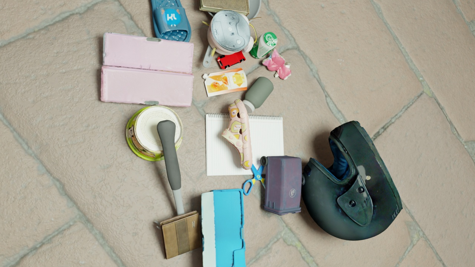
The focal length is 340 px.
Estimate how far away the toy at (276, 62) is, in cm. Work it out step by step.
Edge pixels: (269, 54), (290, 75)
True size ≈ 9.1 cm
Apparent size = √((290 - 269)² + (75 - 54)²) = 30 px
Distance = focal length × true size / apparent size = 340 × 9.1 / 30 = 103.1 cm
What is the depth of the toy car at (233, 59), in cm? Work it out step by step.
Edge pixels: (217, 63), (243, 53)
True size ≈ 8.1 cm
Apparent size = √((243 - 217)² + (63 - 53)²) = 28 px
Distance = focal length × true size / apparent size = 340 × 8.1 / 28 = 98.4 cm
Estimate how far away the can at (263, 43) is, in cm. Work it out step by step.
Edge pixels: (250, 55), (275, 35)
True size ≈ 9.6 cm
Apparent size = √((275 - 250)² + (55 - 35)²) = 32 px
Distance = focal length × true size / apparent size = 340 × 9.6 / 32 = 102.0 cm
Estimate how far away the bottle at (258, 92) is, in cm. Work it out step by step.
Edge pixels: (269, 79), (246, 108)
True size ≈ 11.0 cm
Apparent size = √((269 - 246)² + (108 - 79)²) = 37 px
Distance = focal length × true size / apparent size = 340 × 11.0 / 37 = 101.1 cm
